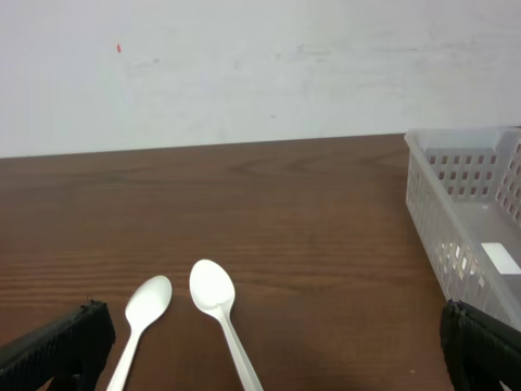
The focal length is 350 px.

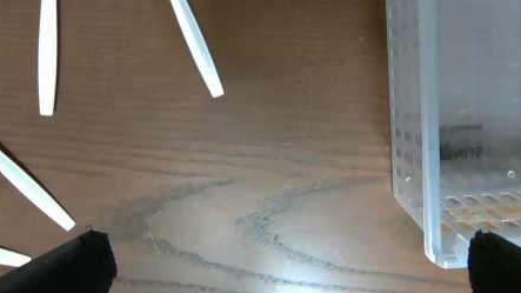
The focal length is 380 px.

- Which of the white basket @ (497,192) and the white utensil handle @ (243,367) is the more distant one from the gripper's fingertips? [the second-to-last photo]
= white basket
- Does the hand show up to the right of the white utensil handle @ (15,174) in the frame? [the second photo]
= Yep.
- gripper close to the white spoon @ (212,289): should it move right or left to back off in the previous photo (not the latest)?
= right
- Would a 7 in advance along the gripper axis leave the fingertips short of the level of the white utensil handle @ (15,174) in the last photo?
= Nope.
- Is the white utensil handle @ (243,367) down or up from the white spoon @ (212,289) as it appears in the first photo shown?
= down
